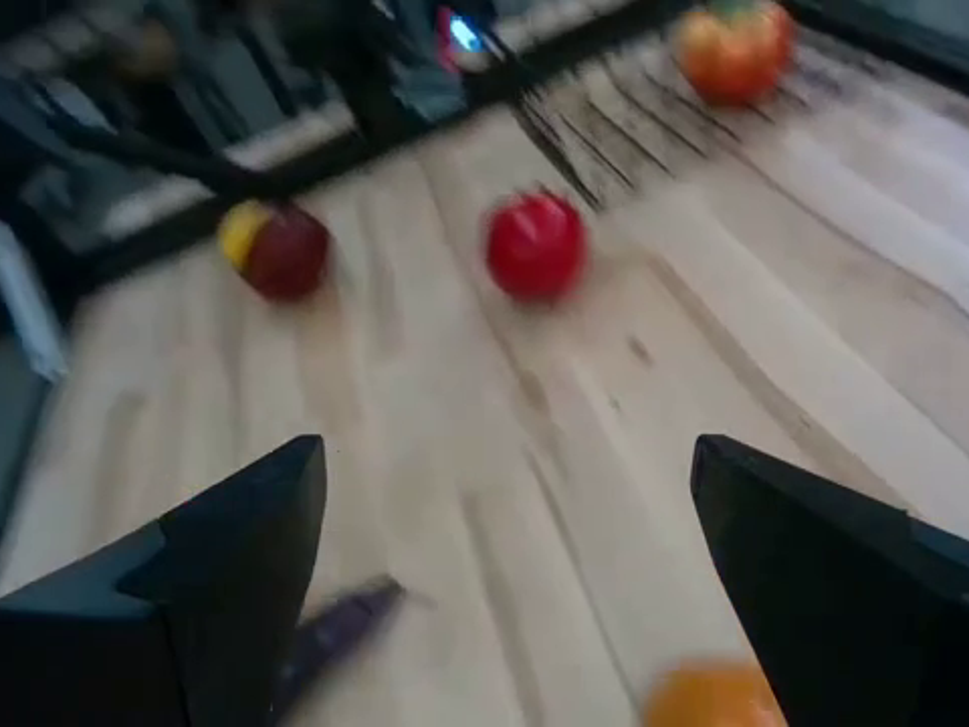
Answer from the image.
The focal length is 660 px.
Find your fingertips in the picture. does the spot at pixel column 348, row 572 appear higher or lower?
Lower.

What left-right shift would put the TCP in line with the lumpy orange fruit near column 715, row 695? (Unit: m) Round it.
Right: 0.07 m.

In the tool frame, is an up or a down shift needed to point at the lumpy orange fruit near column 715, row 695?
Down.

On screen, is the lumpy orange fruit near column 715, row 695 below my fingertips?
Yes.

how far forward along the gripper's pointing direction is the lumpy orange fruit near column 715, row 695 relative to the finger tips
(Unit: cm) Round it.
6 cm.

